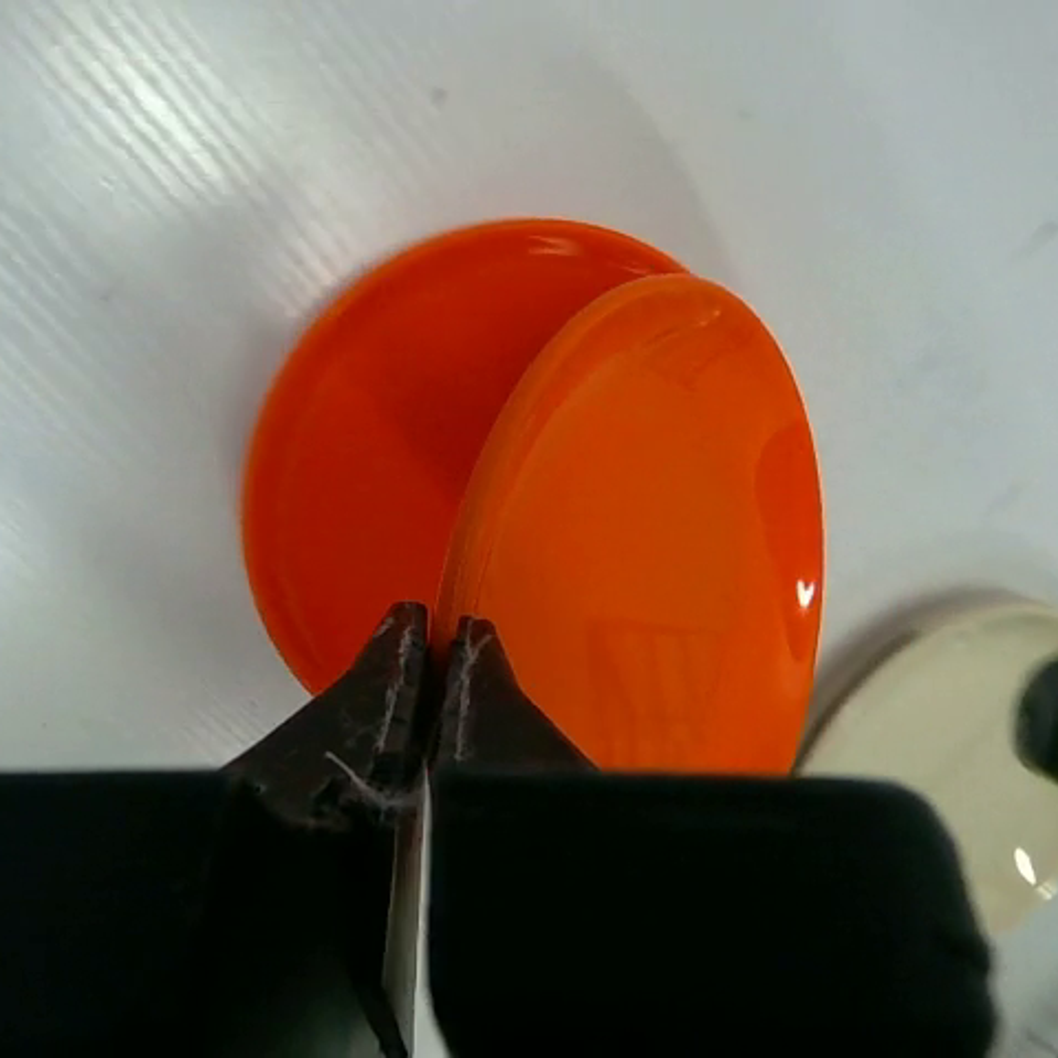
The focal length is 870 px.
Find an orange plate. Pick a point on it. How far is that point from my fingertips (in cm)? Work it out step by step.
Where the fingertips would meet: pixel (443, 634), depth ≈ 14.9 cm
Orange plate: pixel (382, 406), depth ≈ 22.1 cm
Forward = object depth - fingertip depth = 22.1 - 14.9 = 7.2 cm
Right of the fingertips ≈ -1.8 cm
Down from the fingertips ≈ -5.0 cm
Total distance = sqrt(forward^2 + right^2 + down^2) = sqrt(7.2^2 + (-1.8)^2 + (-5.0)^2) = 8.9 cm
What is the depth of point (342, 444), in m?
0.221
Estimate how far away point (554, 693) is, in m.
0.195
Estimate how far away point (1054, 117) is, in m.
0.259
